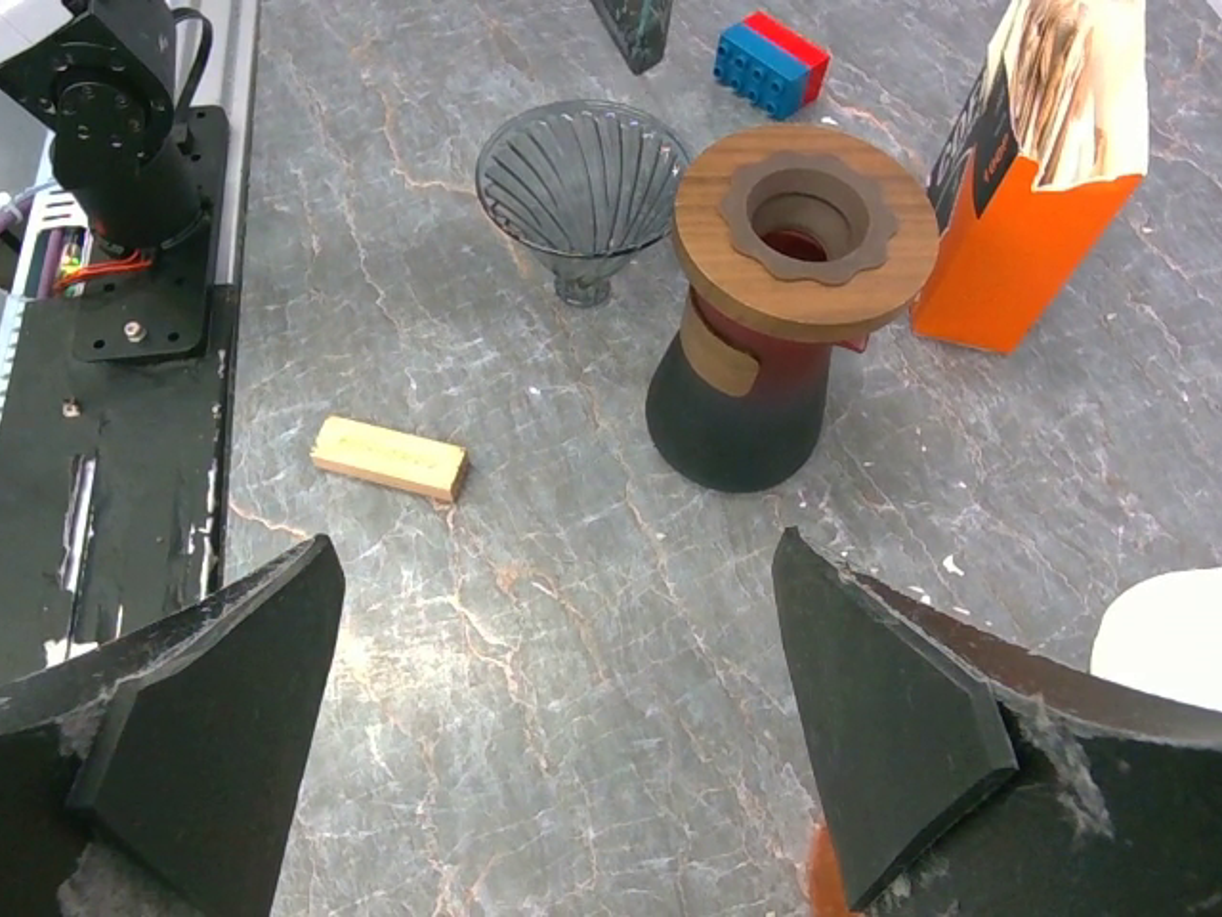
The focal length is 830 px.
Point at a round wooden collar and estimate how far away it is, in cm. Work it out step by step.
Pixel: (797, 310)
Endpoints: (683, 182), (923, 282)
Size in pixels = √((923 - 683)² + (282 - 182)²) = 260 px
Physical size ≈ 9.7 cm
Distance = focal length · physical size / size in pixels = 830 · 9.7 / 260 = 31.0 cm
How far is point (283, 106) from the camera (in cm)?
55.4
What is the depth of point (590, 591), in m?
0.393
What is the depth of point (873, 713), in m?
0.102
